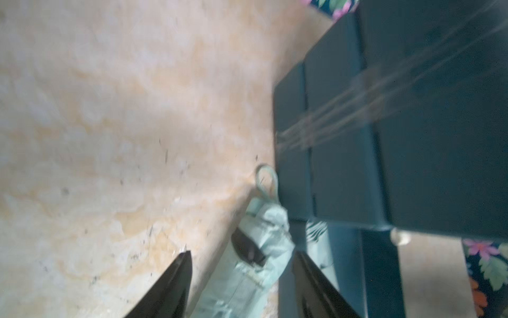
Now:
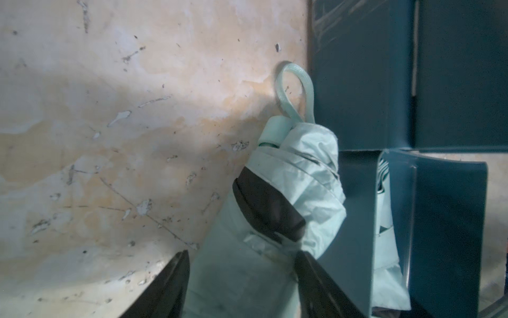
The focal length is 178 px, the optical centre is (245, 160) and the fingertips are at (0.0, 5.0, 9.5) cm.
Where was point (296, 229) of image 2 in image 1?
[261, 260]
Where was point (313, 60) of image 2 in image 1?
[277, 162]
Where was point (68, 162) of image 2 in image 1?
[150, 225]
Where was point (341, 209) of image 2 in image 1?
[287, 250]
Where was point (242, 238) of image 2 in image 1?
[234, 266]
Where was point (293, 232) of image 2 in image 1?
[260, 262]
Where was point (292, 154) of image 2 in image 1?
[261, 220]
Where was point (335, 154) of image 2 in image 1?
[286, 220]
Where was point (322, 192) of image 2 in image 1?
[276, 241]
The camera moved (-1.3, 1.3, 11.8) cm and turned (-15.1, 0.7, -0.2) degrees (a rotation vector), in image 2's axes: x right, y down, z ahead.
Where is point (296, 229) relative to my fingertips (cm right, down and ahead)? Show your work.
In image 1: (261, 260)
Lens distortion: small
Corrected for the turn = (261, 260) rotated by (15.1, -0.7, 0.2) degrees = (257, 205)
Disparity in x = 257 - 296 = -39 px
Pixels from centre = 257 - 245 = 12 px
Depth = (focal length * move right - pixels from centre * move ahead) / disparity = (178 * (-1.3) - 12 * 11.8) / (-39) = (-231.4 - 141.6) / (-39) = -373 / (-39) = 9.6 cm
Right of the camera ≈ 2.8 cm
Down from the camera ≈ 3.5 cm
From the fingertips = (right, down, depth) - fingertips = (2.8, 3.5, 9.6) - (0.0, 5.0, 9.5) = (2.8, -1.5, 0.1) cm
Between the fingers? maybe
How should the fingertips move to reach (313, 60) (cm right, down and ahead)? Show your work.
In image 1: (277, 162)
Lens distortion: small, but non-square pixels can throw off triangulation
Depth by eye ≈ 16.0 cm
Right of the camera ≈ 6.1 cm
Down from the camera ≈ -8.4 cm
From the fingertips = (right, down, depth) - fingertips = (6.1, -8.4, 16.0) - (0.0, 5.0, 9.5) = (6.1, -13.4, 6.5) cm
Between the fingers? no
